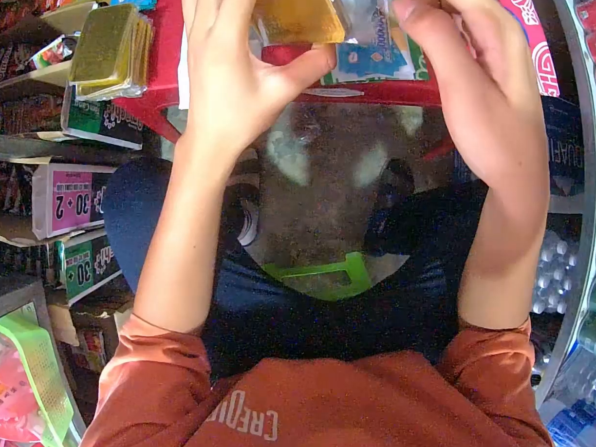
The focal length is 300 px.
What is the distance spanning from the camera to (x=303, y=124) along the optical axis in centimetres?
76.6

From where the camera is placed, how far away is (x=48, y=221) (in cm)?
31.7

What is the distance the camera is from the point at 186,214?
0.228 meters

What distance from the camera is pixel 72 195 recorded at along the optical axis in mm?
375

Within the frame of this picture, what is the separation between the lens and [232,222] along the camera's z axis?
2.204 ft

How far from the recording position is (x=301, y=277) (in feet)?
2.132

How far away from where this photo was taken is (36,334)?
295 millimetres
